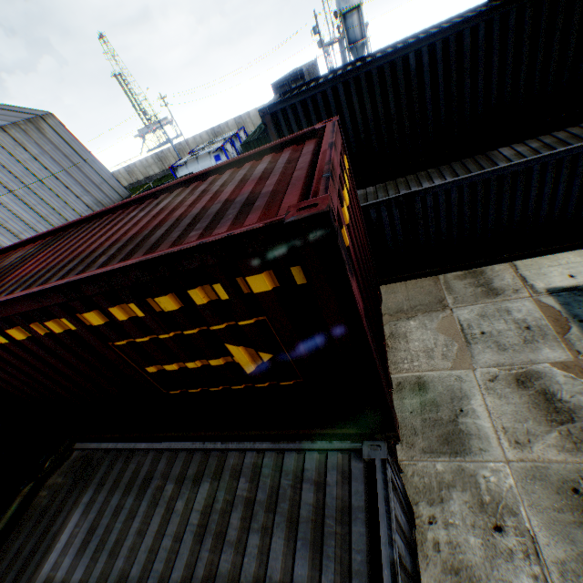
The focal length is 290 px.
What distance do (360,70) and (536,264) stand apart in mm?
7188

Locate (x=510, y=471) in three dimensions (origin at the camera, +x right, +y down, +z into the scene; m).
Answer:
(3.89, 3.19, 5.17)

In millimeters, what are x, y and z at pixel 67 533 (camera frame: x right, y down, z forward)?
(-3198, 3458, 4168)

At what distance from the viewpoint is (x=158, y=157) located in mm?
48031

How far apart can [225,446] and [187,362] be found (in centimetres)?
185

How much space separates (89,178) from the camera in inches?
1188

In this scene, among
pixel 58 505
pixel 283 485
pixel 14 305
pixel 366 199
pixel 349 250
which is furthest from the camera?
pixel 366 199

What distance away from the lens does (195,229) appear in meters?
2.66

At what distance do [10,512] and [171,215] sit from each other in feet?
16.7

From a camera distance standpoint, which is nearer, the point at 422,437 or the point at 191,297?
the point at 191,297

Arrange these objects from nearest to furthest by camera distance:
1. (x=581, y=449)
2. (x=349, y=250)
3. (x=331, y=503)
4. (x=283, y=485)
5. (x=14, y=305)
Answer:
(x=349, y=250)
(x=14, y=305)
(x=331, y=503)
(x=283, y=485)
(x=581, y=449)

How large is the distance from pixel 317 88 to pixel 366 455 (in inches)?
337

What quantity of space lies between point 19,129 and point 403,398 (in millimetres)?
37208

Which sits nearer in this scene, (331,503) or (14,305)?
(14,305)

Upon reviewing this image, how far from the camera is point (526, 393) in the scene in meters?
5.99

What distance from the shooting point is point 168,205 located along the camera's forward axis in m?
3.89

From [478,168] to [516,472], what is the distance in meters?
6.97

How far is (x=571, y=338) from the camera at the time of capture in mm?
6469

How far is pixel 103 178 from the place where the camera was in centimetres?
3144

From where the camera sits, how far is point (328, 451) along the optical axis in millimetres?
3719

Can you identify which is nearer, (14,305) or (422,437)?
(14,305)

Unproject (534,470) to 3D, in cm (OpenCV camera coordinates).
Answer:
(422, 311, 507)

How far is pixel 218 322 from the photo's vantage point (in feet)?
8.38
